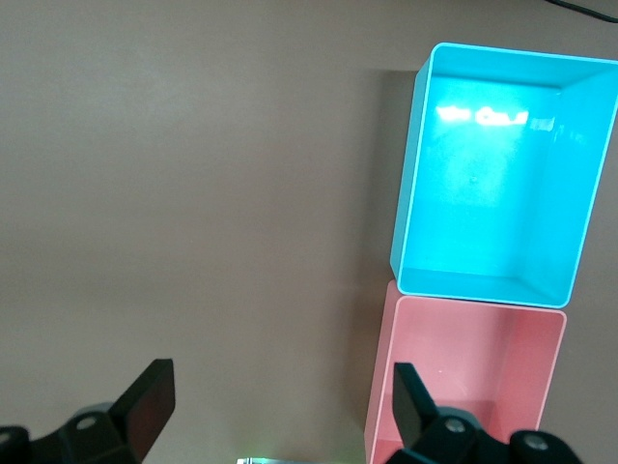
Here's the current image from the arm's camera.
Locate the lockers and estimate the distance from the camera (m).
This photo doesn't show any lockers.
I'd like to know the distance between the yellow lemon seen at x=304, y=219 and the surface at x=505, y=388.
I can't answer that: there isn't a yellow lemon in the photo.
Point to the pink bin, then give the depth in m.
x=463, y=376, 0.642 m
